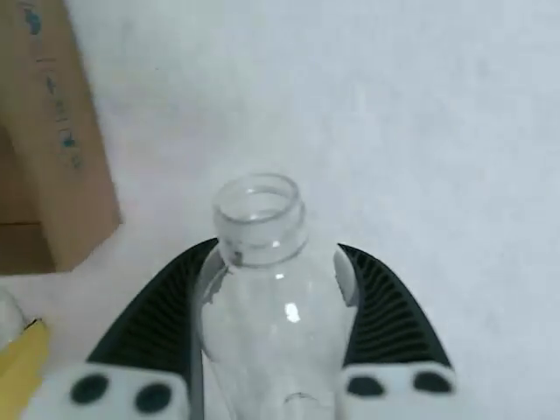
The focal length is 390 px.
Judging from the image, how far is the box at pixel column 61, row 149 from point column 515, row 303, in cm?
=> Approximately 22.6 centimetres
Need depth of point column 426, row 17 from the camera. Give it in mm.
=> Approximately 156 millimetres
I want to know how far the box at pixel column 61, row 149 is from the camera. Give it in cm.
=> Approximately 15.5 centimetres
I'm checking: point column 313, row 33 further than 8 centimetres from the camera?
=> Yes
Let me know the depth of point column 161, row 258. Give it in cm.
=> Approximately 20.7 centimetres
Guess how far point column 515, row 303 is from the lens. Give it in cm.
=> Approximately 20.7 centimetres
